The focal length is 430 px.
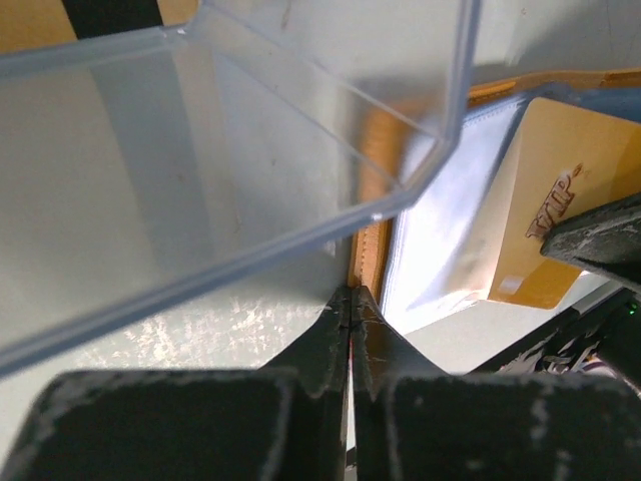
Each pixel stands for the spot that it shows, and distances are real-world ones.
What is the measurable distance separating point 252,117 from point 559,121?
0.100 m

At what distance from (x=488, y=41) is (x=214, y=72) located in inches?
3.16

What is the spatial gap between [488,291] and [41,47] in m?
0.168

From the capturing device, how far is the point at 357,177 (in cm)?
12.2

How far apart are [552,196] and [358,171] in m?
0.080

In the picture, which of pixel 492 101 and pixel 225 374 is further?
pixel 492 101

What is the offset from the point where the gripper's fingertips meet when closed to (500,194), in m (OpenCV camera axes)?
(0.056, -0.036, 0.005)

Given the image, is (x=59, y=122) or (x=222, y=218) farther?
(x=222, y=218)

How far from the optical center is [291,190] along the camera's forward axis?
114mm

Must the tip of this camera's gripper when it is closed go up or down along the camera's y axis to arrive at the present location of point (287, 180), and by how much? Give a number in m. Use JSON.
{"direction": "up", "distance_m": 0.035}

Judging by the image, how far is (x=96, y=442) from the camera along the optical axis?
3.2 cm

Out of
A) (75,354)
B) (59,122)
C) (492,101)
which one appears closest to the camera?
(59,122)

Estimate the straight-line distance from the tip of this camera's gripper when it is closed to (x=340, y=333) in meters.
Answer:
0.050

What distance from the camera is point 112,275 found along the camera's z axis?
0.331 feet

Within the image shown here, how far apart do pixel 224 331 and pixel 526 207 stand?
115 millimetres

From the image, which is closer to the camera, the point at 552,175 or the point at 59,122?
the point at 59,122

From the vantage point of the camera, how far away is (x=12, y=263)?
0.289ft

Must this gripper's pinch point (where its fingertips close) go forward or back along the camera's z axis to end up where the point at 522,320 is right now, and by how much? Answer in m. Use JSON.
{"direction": "forward", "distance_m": 0.129}

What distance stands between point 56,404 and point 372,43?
96 mm

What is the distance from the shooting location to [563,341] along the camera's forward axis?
1.101 feet

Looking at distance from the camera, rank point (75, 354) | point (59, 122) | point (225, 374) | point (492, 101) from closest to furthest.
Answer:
1. point (225, 374)
2. point (59, 122)
3. point (75, 354)
4. point (492, 101)

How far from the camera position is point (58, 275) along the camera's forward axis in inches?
3.72

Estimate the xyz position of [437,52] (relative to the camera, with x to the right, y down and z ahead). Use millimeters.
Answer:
(31, -50, 113)

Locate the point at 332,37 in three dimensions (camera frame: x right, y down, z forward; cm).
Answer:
(0.3, -4.5, 9.6)

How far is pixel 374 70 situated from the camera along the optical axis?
10.6cm

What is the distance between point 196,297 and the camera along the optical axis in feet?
0.368

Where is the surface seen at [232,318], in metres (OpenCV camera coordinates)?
(-0.025, 0.023, 0.129)
